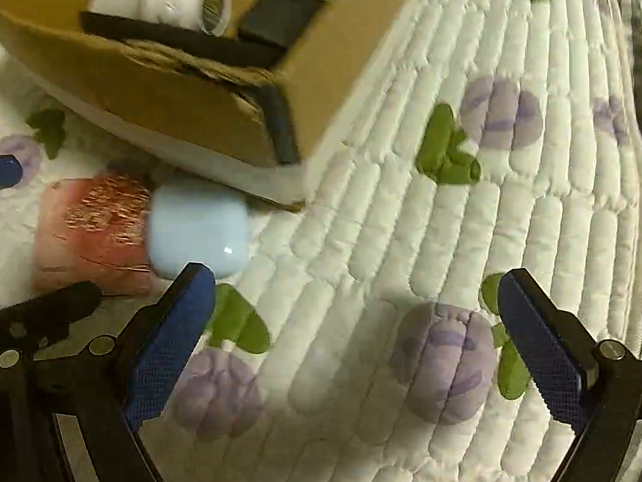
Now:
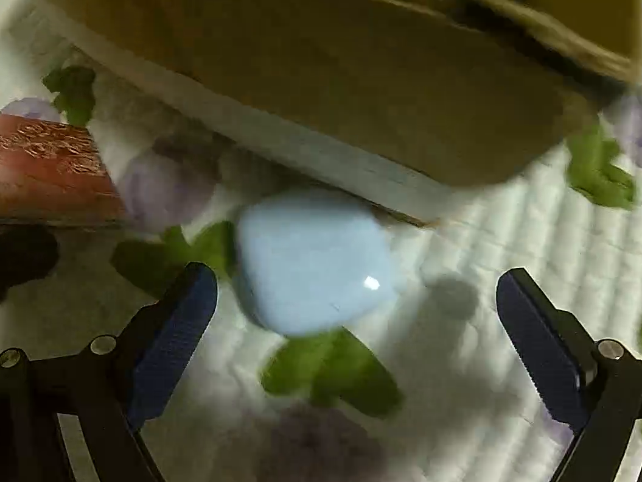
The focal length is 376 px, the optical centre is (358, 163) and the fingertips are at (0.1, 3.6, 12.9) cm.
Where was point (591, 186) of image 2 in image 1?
[437, 168]
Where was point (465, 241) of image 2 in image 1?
[327, 220]
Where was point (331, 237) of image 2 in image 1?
[198, 217]
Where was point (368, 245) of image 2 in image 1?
[229, 223]
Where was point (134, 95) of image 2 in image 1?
[91, 128]
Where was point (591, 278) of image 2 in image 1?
[433, 245]
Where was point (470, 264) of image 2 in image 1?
[329, 238]
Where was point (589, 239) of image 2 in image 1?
[432, 213]
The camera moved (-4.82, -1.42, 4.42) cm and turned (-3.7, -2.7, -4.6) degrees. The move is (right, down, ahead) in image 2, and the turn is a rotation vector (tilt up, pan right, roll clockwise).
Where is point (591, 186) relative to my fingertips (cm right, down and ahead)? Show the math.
Match in image 1: (437, 168)
Lens distortion: too large to triangulate
Depth by eye ≈ 13.1 cm
Right of the camera ≈ 9.4 cm
Down from the camera ≈ 0.9 cm
From the fingertips = (right, down, depth) − fingertips = (9.4, 0.9, 13.1) − (0.1, 3.6, 12.9) = (9.3, -2.7, 0.2) cm
Between the fingers? no
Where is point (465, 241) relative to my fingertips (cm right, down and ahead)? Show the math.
Match in image 1: (327, 220)
Lens distortion: small
Corrected for the turn = (327, 220) rotated by (3.7, 2.7, 4.6) degrees = (341, 193)
Shift in x = 341 − 465 = -124 px
Pixels from centre = 341 − 358 = -17 px
Depth = (focal length × move right − pixels from centre × move ahead) ÷ shift = (376 × (-4.82) − (-17) × 4.42) ÷ (-124) = (-1812.32 − (-75.14)) ÷ (-124) = -1737.18 ÷ (-124) = 14.0 cm
Right of the camera ≈ 4.2 cm
Down from the camera ≈ 3.0 cm
From the fingertips = (right, down, depth) − fingertips = (4.2, 3.0, 14.0) − (0.1, 3.6, 12.9) = (4.1, -0.6, 1.1) cm
Between the fingers? maybe
